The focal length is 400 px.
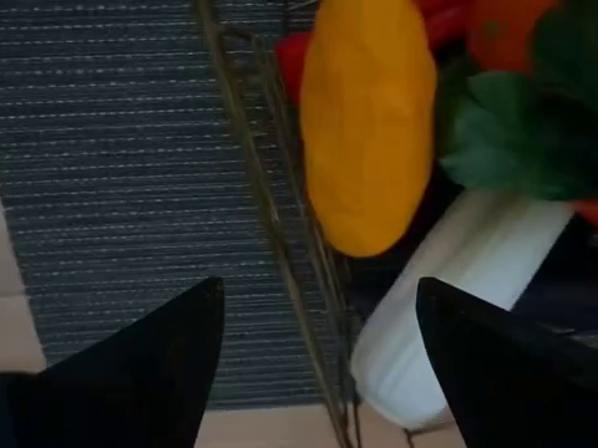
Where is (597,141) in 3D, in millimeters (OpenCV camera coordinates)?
(95, -26, 130)

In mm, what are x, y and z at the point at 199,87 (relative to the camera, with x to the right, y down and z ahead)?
(-53, -73, 215)

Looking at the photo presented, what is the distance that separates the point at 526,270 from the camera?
6.43 inches

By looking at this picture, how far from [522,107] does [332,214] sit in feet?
0.244

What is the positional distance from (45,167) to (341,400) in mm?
252

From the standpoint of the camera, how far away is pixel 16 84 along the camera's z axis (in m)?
0.207

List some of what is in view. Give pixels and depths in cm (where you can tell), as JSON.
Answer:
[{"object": "rim wire", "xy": [267, 212]}, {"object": "yellow pepper", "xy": [366, 125], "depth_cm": 13.8}, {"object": "white-green leek", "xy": [400, 354], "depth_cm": 16.6}]

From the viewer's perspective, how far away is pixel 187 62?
210 millimetres

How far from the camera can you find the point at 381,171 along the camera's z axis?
0.476 ft

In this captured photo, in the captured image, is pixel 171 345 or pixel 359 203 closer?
pixel 171 345

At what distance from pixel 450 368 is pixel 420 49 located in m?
0.100

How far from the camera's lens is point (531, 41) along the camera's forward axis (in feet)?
0.415

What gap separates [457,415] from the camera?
0.286 ft

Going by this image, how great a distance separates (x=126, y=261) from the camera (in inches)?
9.70

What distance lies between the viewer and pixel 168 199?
23.5cm

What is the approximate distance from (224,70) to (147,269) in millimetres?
128

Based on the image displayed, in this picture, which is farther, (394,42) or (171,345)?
(394,42)

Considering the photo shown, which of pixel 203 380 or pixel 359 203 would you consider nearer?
pixel 203 380
